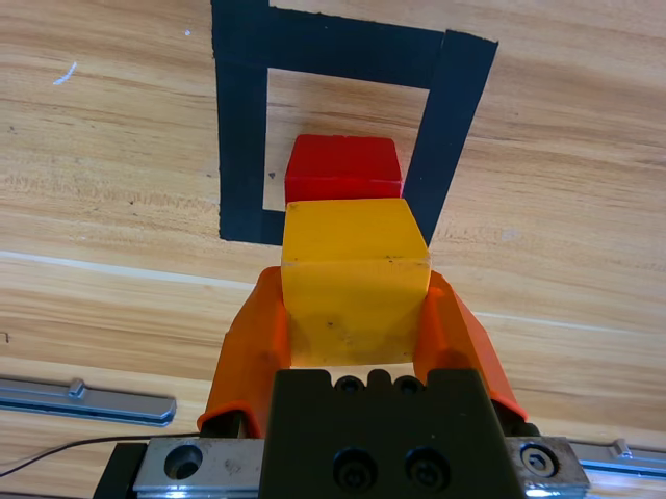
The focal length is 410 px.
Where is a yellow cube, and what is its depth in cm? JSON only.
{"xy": [355, 254], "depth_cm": 11.3}
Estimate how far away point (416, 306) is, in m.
0.12
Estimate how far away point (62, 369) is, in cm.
27.1
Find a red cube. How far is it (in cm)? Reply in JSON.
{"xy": [331, 166], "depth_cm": 13.9}
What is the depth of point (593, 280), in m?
0.21
